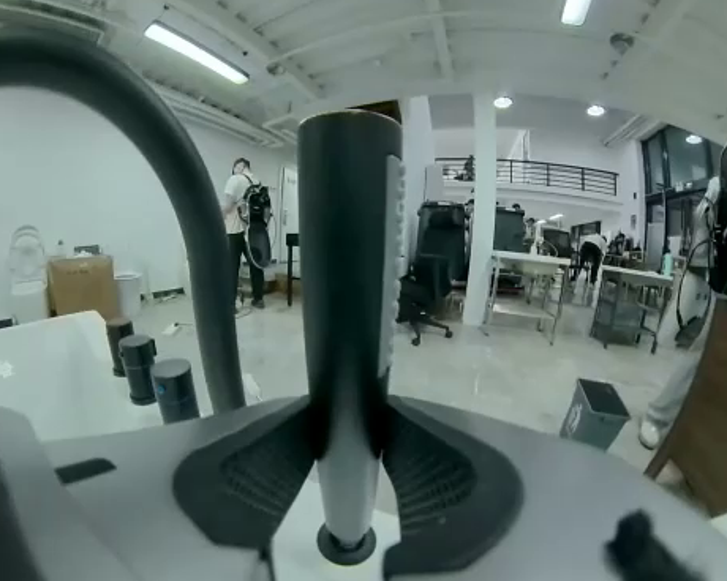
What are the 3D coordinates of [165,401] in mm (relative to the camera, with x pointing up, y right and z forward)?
(-114, -195, 183)

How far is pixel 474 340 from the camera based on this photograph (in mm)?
2126

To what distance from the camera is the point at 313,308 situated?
0.239ft

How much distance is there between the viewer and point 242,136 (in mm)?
3439

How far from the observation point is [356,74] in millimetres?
2380

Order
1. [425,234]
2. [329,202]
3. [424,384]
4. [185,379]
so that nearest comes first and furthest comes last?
[329,202]
[185,379]
[424,384]
[425,234]

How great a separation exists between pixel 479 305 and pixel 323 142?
272.4 cm

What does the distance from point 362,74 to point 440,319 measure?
10.416ft

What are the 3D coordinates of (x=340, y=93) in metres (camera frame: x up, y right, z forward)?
(2.541, -0.267, 2.530)

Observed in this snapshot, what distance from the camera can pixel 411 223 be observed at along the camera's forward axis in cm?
317.3

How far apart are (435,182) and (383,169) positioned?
4573mm

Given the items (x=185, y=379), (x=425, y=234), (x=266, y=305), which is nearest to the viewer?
(x=185, y=379)

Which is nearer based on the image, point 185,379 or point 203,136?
point 185,379

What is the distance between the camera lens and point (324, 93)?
2733 mm

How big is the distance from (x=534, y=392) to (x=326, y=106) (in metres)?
3.880

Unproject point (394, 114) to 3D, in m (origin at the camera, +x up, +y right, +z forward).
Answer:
(2.549, 0.477, 2.970)

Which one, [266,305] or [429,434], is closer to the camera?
[429,434]

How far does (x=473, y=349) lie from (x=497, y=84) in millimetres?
2859

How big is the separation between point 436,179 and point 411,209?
145.1 cm

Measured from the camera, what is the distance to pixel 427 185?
398.1 centimetres

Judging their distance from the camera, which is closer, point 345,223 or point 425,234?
point 345,223

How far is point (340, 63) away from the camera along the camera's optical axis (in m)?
2.174

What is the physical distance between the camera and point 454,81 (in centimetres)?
210.7
